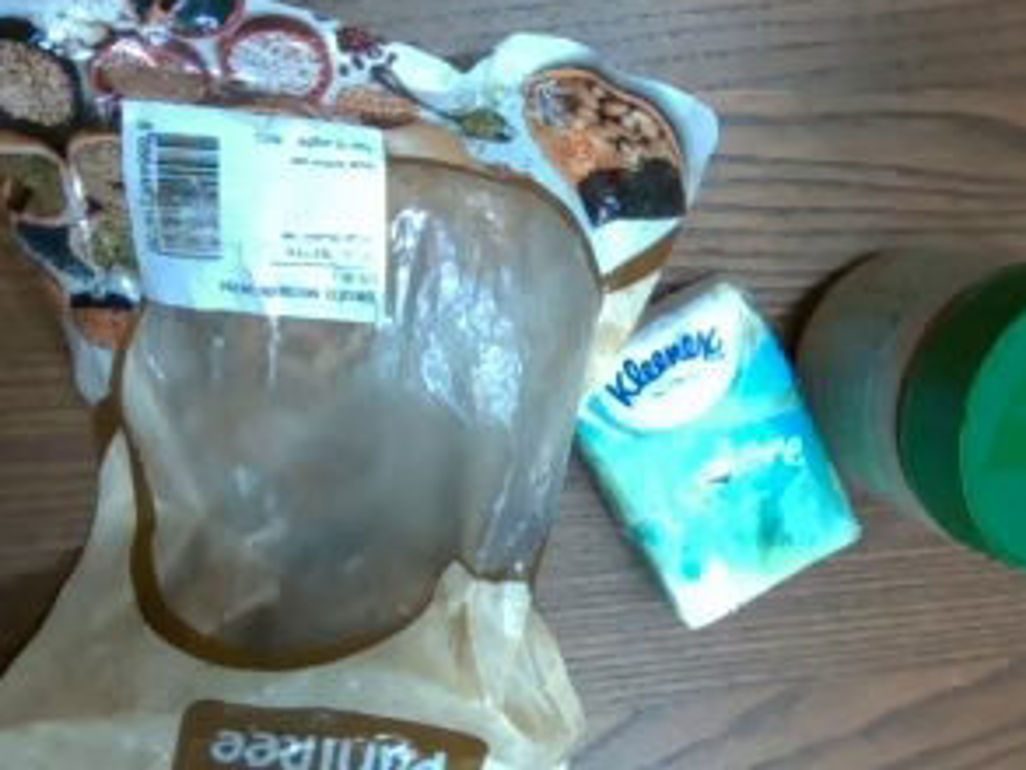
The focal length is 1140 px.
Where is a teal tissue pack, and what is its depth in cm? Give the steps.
Location: (695, 435)
Opposite edges: (641, 326), (780, 581)
Size in the image = √((780 - 641)² + (581 - 326)²) = 290 px
Physical size ≈ 7.3 cm
Distance from the camera = focal length · physical size / size in the image = 1140 · 7.3 / 290 = 28.7 cm
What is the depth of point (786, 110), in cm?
28.9
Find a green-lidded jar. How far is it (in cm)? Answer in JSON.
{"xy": [1024, 393], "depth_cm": 23.0}
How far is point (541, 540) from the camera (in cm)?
26.2
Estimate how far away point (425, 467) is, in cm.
24.8
